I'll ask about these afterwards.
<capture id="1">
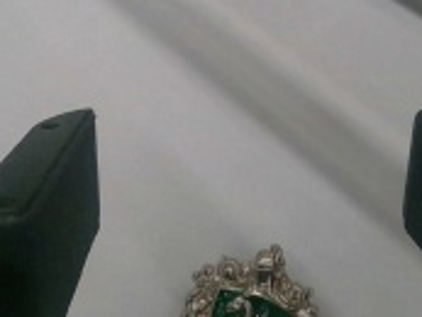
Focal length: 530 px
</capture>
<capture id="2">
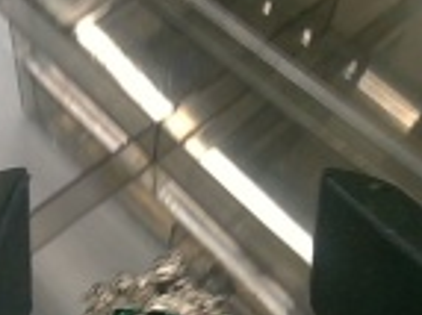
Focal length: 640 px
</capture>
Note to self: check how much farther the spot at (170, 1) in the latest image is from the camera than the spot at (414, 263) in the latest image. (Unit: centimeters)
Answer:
About 7.7 centimeters.
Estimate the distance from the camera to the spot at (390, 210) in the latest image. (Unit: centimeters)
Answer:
I'd estimate 8.6 centimeters.
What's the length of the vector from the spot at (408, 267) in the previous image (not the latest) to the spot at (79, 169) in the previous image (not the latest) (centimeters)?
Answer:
About 9.9 centimeters apart.
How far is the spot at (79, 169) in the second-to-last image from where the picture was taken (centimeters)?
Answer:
The spot at (79, 169) in the second-to-last image sits about 8.7 centimeters away.
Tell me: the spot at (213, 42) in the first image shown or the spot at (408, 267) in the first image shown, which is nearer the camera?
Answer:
Should be the spot at (408, 267) in the first image shown.
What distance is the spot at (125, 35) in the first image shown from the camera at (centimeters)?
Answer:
The camera is 19.0 centimeters from the spot at (125, 35) in the first image shown.
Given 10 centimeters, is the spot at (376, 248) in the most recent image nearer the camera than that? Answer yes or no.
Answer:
yes
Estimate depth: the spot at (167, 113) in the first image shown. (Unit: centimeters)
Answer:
The spot at (167, 113) in the first image shown sits about 17.3 centimeters away.
